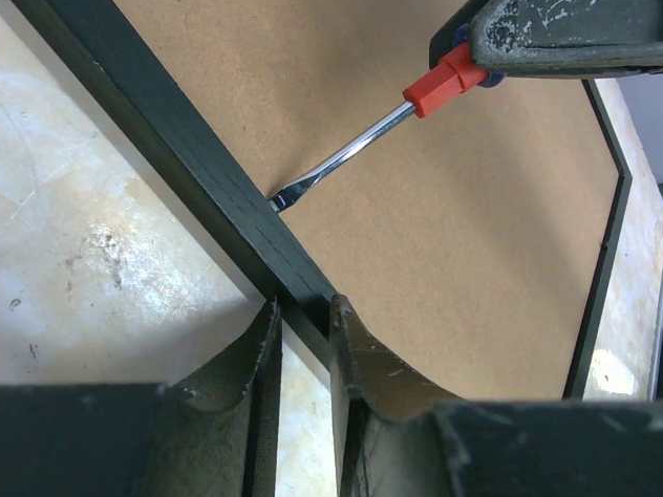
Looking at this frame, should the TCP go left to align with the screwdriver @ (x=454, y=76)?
No.

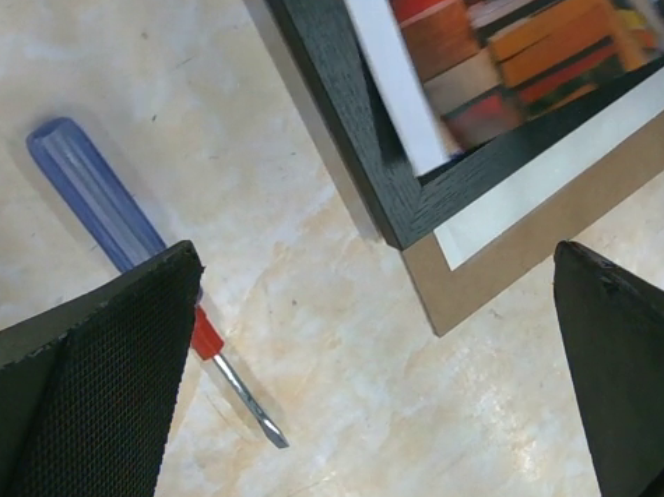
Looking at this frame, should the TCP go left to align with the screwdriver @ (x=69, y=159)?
Yes.

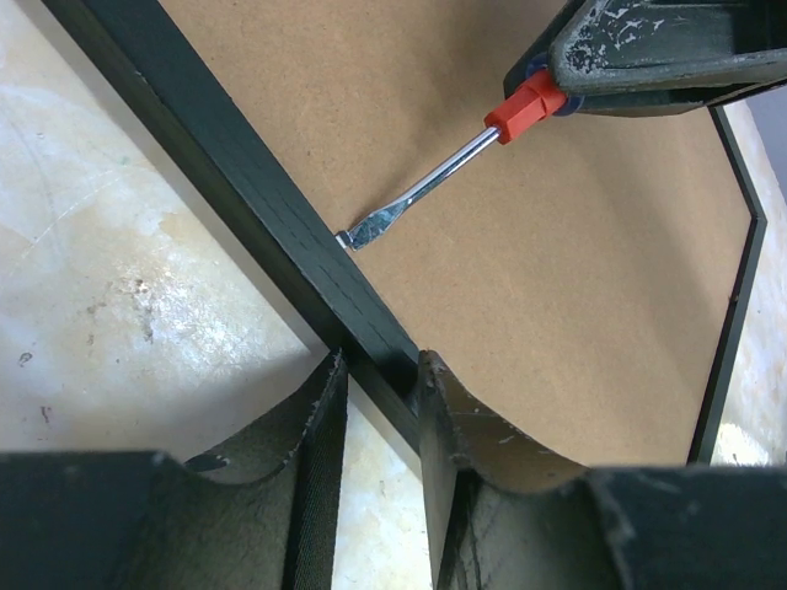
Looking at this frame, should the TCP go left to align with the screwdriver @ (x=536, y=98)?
No.

